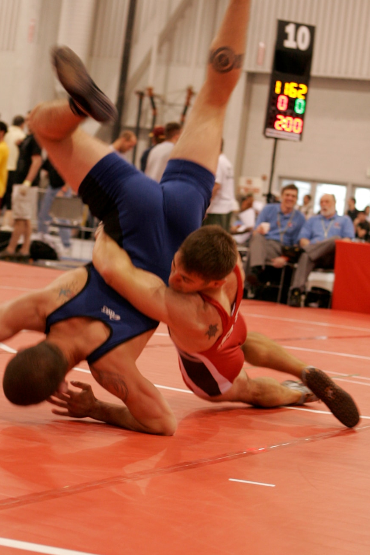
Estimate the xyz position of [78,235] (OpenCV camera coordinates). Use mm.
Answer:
(-1910, -760, 15713)

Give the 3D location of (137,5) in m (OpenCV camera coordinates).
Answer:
(-0.97, -5.62, 17.98)

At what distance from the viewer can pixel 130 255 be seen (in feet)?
9.60

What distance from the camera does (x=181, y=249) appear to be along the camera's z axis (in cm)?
260

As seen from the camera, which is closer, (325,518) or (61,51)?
(325,518)

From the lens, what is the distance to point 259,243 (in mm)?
9362

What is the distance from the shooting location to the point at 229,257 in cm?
259

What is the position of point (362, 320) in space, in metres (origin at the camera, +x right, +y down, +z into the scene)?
(1.69, 0.41, 8.47)

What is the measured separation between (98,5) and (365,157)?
641 cm

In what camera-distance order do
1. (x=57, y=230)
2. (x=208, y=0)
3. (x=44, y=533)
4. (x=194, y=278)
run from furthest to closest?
(x=208, y=0) > (x=57, y=230) > (x=194, y=278) > (x=44, y=533)

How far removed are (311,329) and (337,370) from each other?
218 cm

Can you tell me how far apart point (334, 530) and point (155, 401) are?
3.09 ft

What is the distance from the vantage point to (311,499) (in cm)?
235

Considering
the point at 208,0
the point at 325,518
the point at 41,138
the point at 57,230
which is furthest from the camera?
the point at 208,0

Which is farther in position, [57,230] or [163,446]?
[57,230]

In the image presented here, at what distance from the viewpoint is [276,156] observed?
17.5m

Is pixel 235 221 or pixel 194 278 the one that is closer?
pixel 194 278

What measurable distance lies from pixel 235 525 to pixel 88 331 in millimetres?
945

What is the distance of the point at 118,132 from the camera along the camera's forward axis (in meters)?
18.2

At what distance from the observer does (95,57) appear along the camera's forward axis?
18.5 metres

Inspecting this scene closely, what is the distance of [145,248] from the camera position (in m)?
2.94

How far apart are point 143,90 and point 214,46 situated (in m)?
14.8

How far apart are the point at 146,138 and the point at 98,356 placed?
16.0 metres
